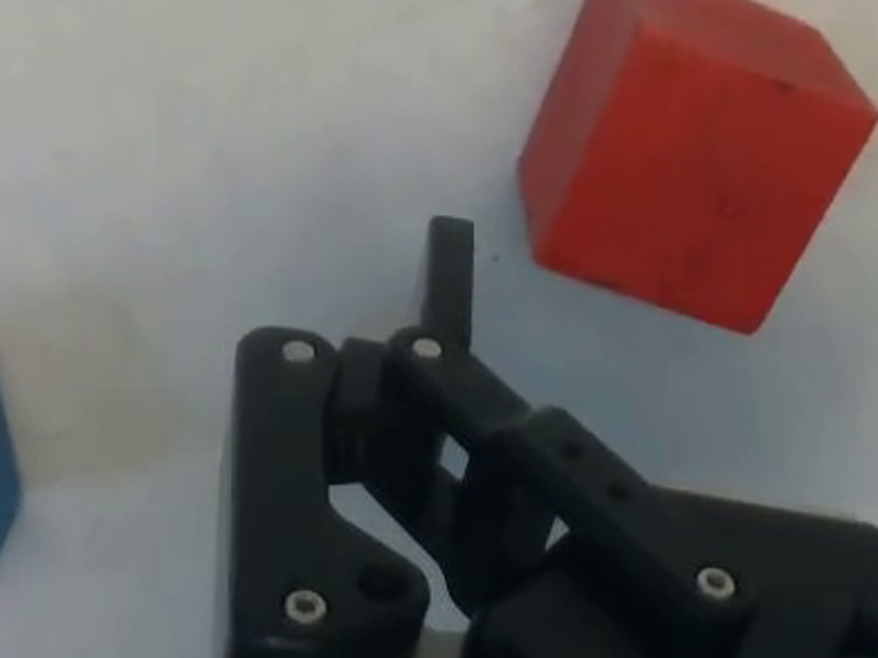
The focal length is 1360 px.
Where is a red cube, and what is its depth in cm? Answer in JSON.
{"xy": [703, 124], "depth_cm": 24.5}
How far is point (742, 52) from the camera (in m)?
0.246
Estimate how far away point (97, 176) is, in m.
0.297
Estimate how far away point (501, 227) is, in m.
0.311
